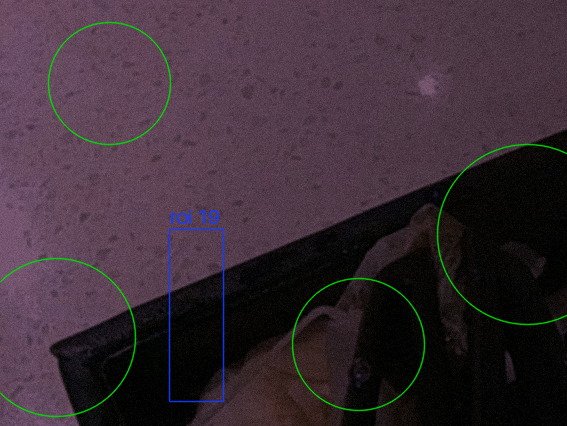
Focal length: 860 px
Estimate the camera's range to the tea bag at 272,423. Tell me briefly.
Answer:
About 0.136 m.
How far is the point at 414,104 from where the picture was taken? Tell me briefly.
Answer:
Close to 0.262 m.
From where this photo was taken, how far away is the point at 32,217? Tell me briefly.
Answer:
0.250 m.
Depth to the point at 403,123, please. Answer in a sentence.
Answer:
That's 0.258 m.
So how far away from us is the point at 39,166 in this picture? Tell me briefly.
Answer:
Around 0.259 m.
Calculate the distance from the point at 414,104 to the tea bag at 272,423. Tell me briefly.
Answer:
Estimated: 0.148 m.
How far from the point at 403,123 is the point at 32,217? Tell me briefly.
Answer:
About 0.110 m, straight-line.
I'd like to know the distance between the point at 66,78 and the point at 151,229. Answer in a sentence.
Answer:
They're about 0.062 m apart.
